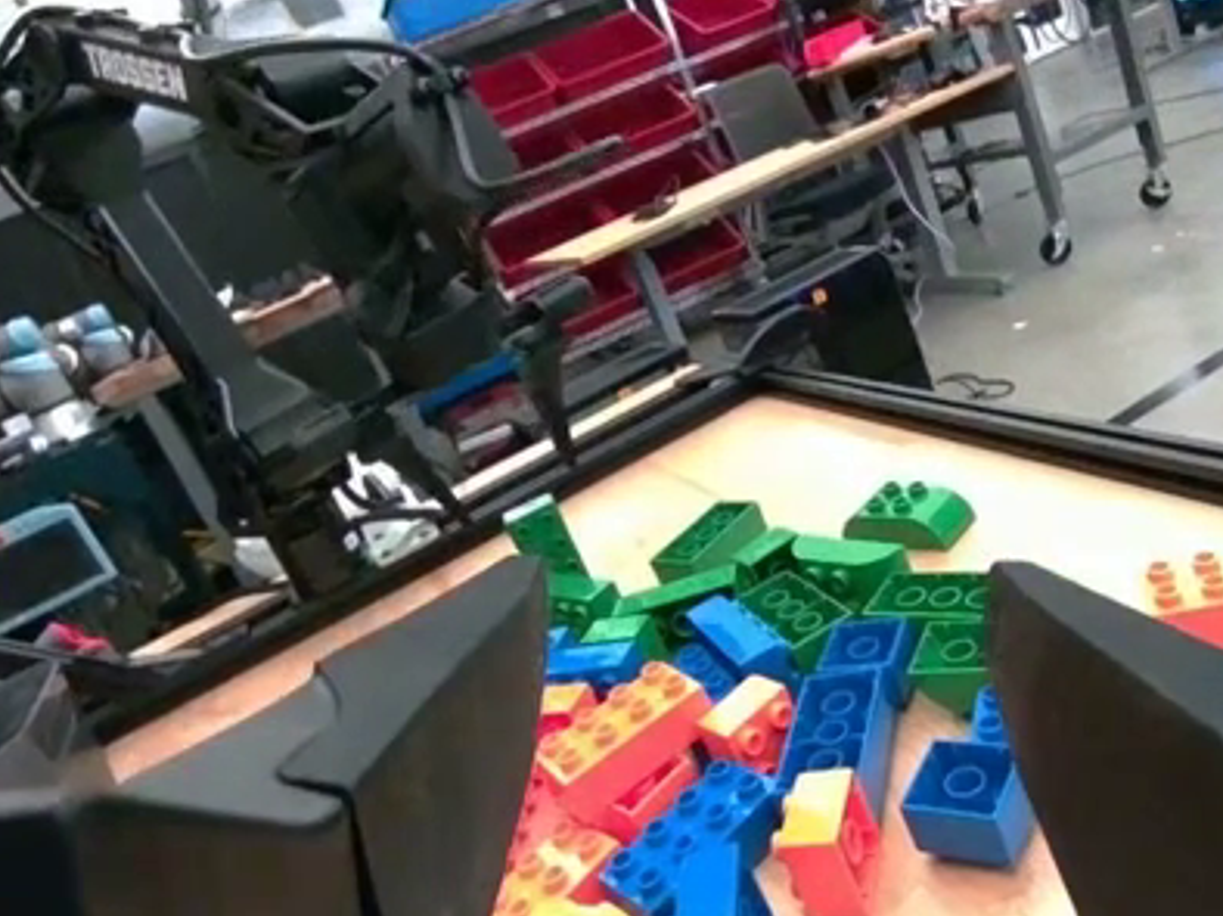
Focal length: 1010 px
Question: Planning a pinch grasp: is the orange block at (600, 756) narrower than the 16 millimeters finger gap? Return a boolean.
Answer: false

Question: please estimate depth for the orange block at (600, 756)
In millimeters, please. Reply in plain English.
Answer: Seen from the camera, the orange block at (600, 756) lies at a depth of 368 millimeters.

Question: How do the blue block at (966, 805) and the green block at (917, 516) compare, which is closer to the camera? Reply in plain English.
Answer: Between the blue block at (966, 805) and the green block at (917, 516), the one more in the foreground is the blue block.

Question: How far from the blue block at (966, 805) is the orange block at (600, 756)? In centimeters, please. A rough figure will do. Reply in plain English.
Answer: The direct distance between the orange block at (600, 756) and the blue block at (966, 805) works out to 13 centimeters.

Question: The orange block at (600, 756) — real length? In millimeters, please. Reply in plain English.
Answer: The longest visible dimension of the orange block at (600, 756) is 63 millimeters.

